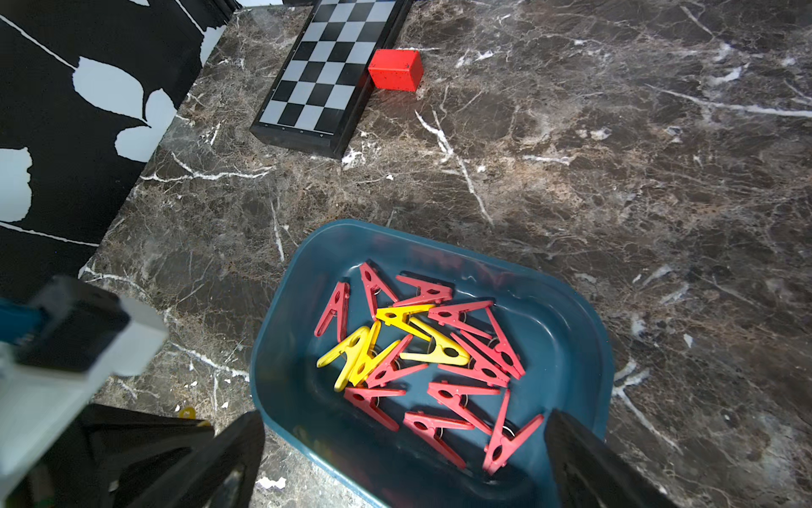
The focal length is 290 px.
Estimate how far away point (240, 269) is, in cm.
35.7
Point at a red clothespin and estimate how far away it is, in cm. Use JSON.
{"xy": [500, 443], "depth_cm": 21.1}
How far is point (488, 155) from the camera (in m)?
0.297
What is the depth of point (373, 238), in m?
0.249
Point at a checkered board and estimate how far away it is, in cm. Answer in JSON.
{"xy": [311, 110], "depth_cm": 35.7}
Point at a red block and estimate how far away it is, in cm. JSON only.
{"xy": [396, 66], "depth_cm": 33.4}
